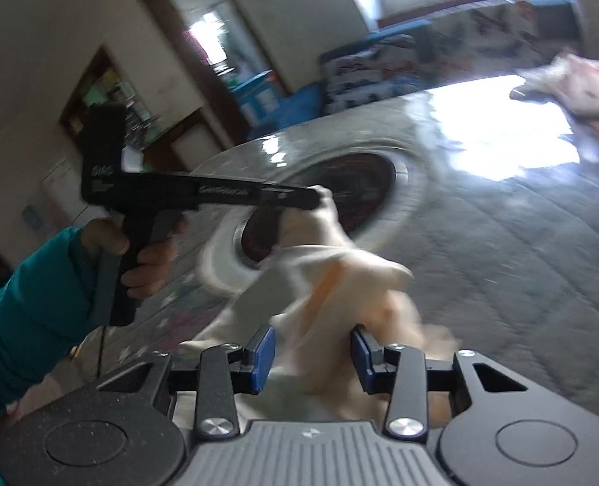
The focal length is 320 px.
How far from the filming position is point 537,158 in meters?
0.257

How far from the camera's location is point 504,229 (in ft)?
0.723

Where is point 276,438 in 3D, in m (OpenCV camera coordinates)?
(-0.005, 0.036, 0.052)

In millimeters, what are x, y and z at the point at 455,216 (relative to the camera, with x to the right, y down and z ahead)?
(137, -25, 261)

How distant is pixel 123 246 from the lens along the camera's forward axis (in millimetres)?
217

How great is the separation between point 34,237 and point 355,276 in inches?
197.27

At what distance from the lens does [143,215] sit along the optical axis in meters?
0.221

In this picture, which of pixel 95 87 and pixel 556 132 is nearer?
pixel 556 132

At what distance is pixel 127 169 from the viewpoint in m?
0.220

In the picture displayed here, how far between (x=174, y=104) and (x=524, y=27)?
2.935 m

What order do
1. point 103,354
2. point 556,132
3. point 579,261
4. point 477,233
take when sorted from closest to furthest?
1. point 579,261
2. point 477,233
3. point 556,132
4. point 103,354

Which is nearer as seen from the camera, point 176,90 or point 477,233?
point 477,233

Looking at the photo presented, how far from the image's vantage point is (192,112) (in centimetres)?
279.4

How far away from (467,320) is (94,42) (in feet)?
13.167

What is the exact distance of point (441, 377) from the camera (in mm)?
82

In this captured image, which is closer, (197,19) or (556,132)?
(556,132)

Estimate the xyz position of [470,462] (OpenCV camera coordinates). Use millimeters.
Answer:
(30, 38, 41)

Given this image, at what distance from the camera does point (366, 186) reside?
0.380 meters

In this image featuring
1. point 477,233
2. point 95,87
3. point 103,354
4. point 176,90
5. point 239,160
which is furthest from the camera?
point 95,87

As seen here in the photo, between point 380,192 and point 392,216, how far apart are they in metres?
0.055

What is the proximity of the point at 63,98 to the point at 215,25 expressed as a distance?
225.2 centimetres

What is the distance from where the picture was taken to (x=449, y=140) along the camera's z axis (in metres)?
0.365

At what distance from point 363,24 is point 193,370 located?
2.194 meters
